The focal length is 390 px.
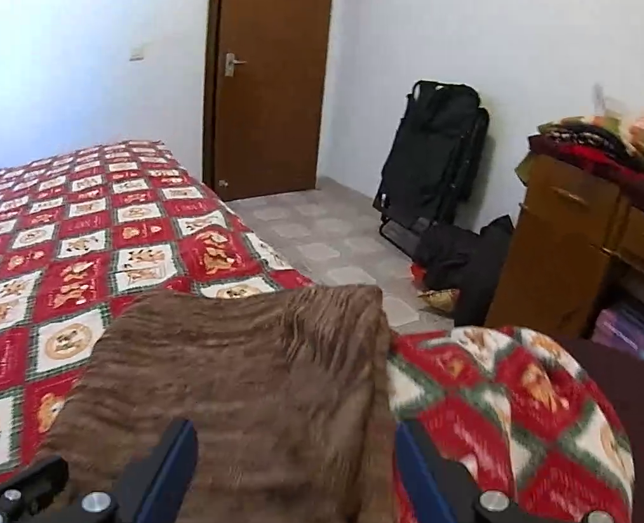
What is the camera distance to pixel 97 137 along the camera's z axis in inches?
73.59

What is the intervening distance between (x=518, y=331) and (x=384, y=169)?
1.842 meters

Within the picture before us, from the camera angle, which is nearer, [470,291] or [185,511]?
[185,511]

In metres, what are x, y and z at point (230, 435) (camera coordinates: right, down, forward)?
(-0.040, 0.075, 0.154)

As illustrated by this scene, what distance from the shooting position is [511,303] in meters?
1.041

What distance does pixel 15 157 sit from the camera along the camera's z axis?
1613mm

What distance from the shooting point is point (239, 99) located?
2204mm

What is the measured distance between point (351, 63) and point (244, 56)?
2.147ft

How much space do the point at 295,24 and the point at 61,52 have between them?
1.374 meters

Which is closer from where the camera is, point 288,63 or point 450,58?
point 450,58

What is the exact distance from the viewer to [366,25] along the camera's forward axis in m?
2.056

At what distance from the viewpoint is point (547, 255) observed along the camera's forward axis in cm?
89.8

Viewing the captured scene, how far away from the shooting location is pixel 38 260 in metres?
0.417

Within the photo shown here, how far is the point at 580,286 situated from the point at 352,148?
6.183 feet

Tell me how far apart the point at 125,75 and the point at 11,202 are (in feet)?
5.200

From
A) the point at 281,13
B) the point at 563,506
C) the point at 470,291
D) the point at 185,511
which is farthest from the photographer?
the point at 281,13

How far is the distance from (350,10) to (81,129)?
5.755 ft

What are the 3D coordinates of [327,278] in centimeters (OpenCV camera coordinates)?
(2.3, 7.5, 168.0)

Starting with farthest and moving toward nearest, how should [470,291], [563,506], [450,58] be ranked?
[450,58] → [470,291] → [563,506]

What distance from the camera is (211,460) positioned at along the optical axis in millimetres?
142

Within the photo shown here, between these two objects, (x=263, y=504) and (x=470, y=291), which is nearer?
(x=263, y=504)

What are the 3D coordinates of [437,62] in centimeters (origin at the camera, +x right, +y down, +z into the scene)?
(57.3, -100.4, 170.3)

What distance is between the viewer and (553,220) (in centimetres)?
86.5
